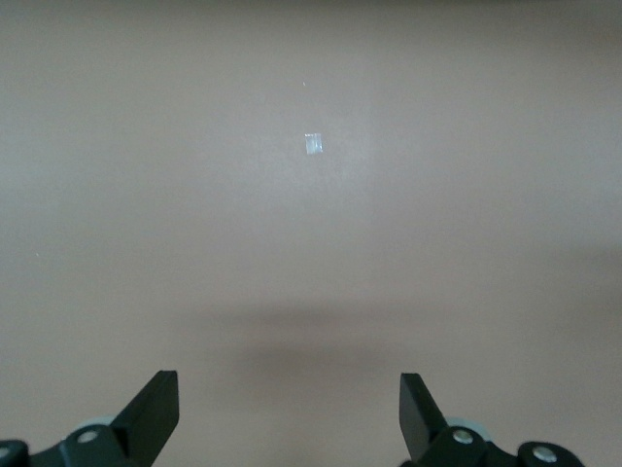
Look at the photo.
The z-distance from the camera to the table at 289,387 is 61.2 cm.
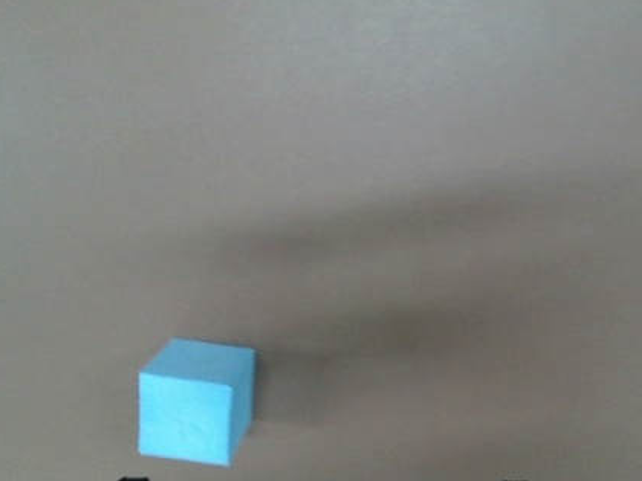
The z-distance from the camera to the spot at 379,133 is 38.9 cm.
